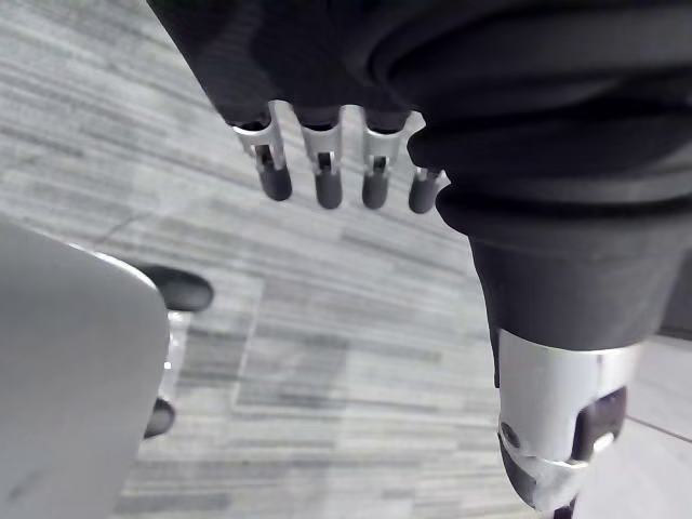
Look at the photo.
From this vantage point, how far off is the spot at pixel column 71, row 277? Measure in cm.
Roughly 17.2 cm from the viewpoint.
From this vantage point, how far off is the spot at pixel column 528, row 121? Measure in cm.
Roughly 5.2 cm from the viewpoint.
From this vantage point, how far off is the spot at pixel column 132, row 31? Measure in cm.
Roughly 52.2 cm from the viewpoint.
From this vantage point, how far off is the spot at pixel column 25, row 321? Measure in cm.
Roughly 15.6 cm from the viewpoint.
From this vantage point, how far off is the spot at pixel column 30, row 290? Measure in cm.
Roughly 15.8 cm from the viewpoint.
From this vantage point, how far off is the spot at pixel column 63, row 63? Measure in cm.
Roughly 48.5 cm from the viewpoint.
